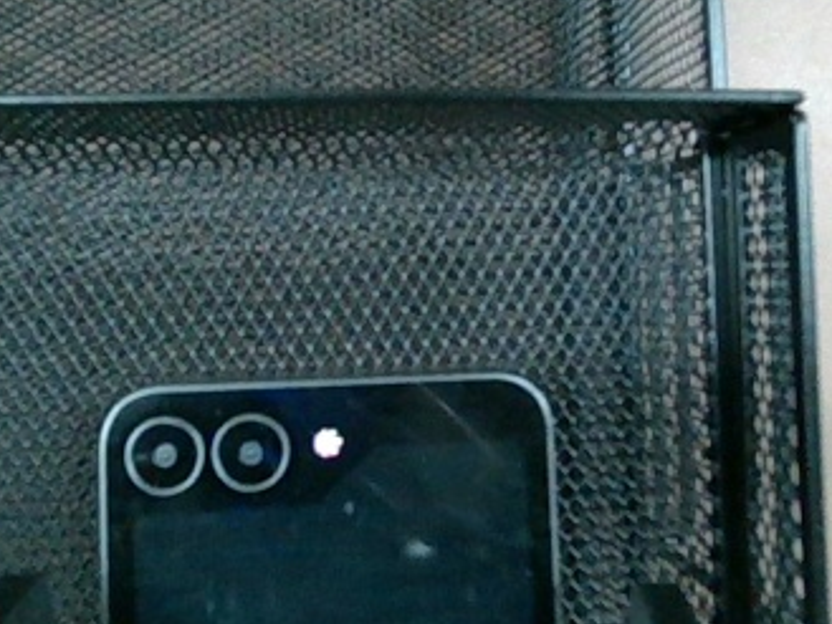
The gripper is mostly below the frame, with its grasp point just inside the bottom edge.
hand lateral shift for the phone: 0.2 cm to the left
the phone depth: 15.6 cm
